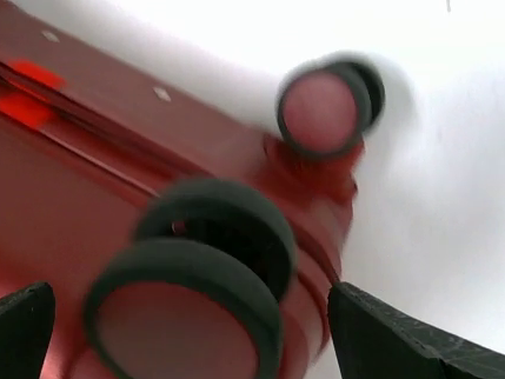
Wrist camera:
To make the black wheel located at [330, 102]'s bounding box enclose the twin caster wheel located at [184, 323] as well, do you extend it on the left or right side?
=> left
When swapping the black wheel located at [330, 102] and the twin caster wheel located at [184, 323], which object travels toward the left of the frame: the twin caster wheel located at [184, 323] or the black wheel located at [330, 102]?
=> the black wheel
A shout from the camera bounces off each object. Which of the twin caster wheel located at [184, 323] or the black wheel located at [330, 102] sends its echo back slower?
=> the black wheel
Using a camera frame where z increases straight out from the lens, is the z value of the twin caster wheel located at [184, 323] larger than that of the black wheel located at [330, 102]?
=> no
